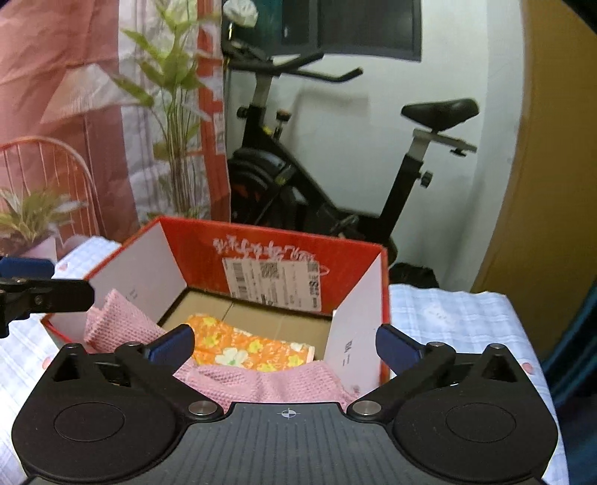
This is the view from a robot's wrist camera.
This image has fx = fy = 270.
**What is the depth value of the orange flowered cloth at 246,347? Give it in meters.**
About 0.31 meters

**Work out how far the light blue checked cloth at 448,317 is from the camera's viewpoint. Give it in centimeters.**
About 37 centimeters

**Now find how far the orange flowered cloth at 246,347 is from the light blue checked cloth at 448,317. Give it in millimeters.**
About 302 millimeters

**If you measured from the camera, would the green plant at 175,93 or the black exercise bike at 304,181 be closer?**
The green plant

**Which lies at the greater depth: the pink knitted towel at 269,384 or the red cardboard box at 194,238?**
The red cardboard box

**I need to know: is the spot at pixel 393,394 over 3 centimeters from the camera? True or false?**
True

